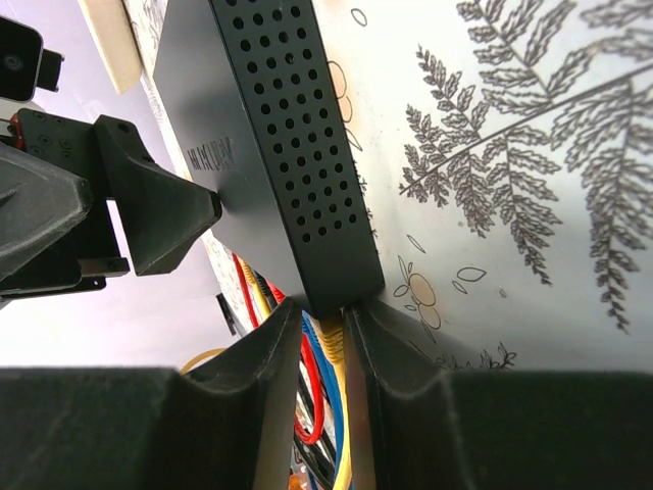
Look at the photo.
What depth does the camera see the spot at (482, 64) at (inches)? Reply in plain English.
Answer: Looking through the camera, the spot at (482, 64) is about 2.5 in away.
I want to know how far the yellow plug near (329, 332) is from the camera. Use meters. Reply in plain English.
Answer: The depth of the yellow plug near (329, 332) is 0.133 m.
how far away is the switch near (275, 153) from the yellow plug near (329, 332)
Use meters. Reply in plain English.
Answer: As the crow flies, the yellow plug near (329, 332) to the switch near (275, 153) is 0.061 m.
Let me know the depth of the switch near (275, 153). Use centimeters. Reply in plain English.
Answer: The camera is separated from the switch near (275, 153) by 10.4 cm.
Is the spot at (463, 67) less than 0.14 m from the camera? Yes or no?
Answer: yes
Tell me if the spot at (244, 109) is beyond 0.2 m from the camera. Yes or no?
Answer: no
